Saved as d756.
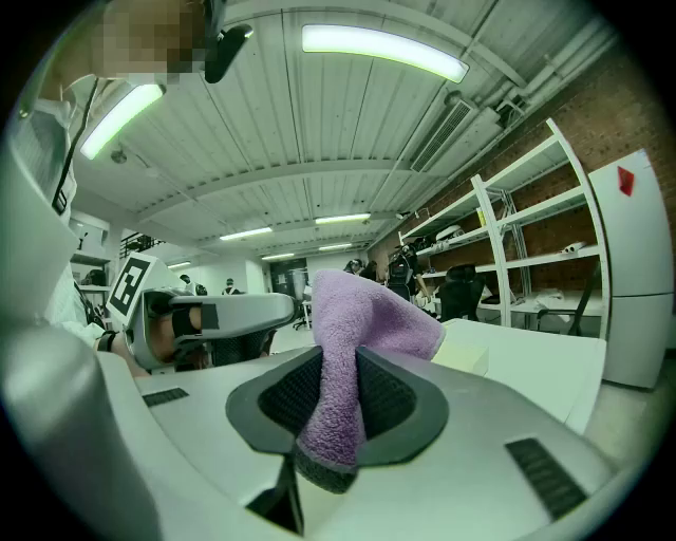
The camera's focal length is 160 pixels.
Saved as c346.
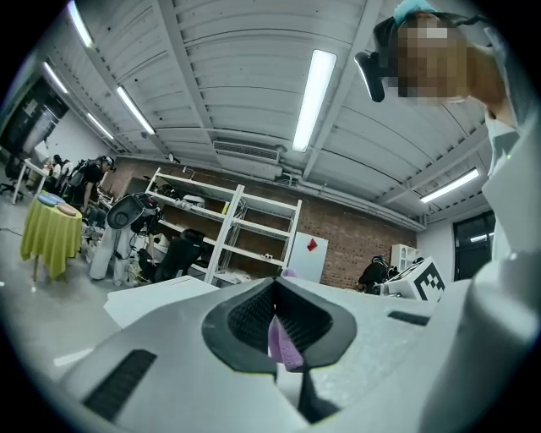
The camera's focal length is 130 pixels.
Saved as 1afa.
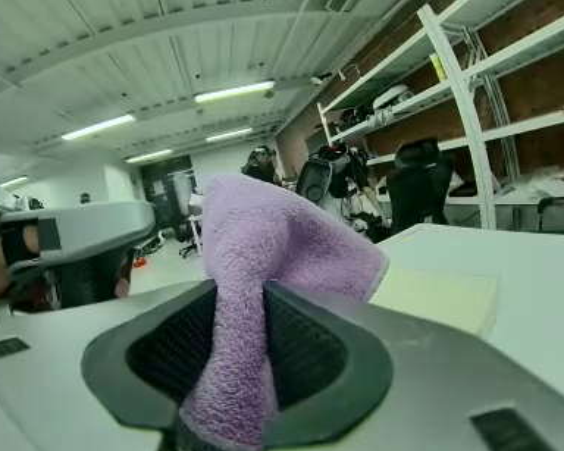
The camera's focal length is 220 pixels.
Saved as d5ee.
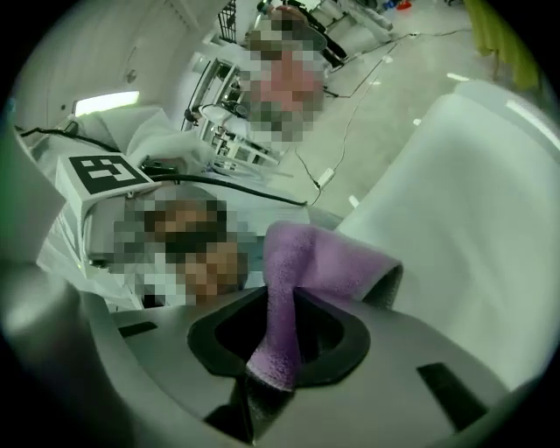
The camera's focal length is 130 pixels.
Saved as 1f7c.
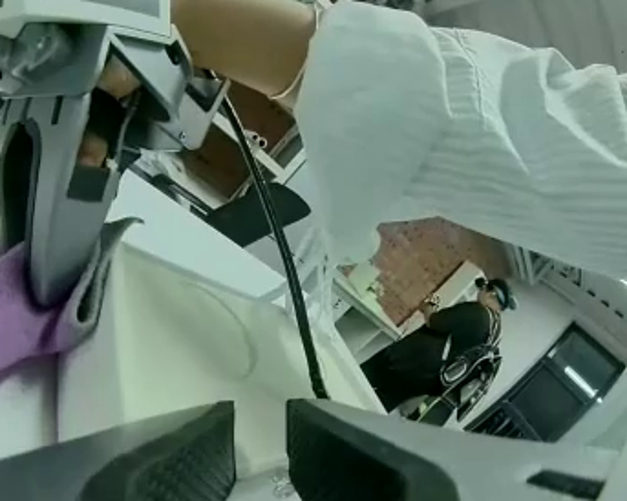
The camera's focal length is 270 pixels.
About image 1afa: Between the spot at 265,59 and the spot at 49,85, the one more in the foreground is the spot at 49,85.
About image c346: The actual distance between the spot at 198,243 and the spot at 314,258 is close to 1.61 m.
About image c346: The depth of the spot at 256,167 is 2.49 m.
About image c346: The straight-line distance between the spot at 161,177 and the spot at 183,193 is 0.62 m.
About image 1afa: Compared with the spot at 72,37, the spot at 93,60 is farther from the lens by 0.44 m.
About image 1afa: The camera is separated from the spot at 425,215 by 1.43 m.
